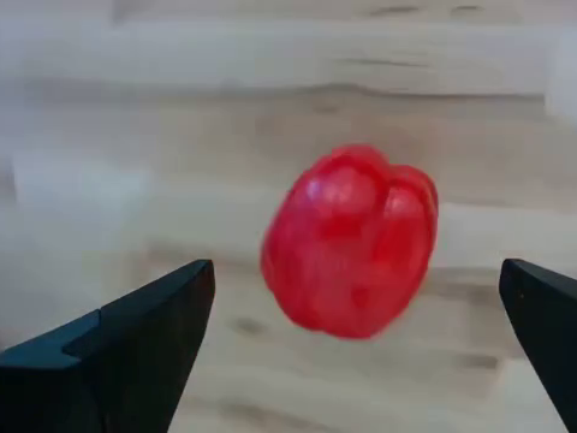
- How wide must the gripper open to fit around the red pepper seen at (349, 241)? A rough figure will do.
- 0.07 m.
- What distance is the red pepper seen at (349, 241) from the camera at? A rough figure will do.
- 0.16 m.
